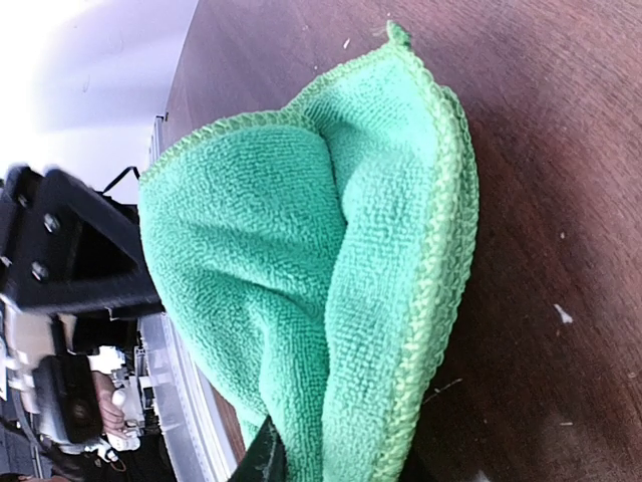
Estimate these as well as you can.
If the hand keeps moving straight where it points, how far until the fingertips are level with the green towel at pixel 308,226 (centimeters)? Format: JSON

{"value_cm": 2.2}

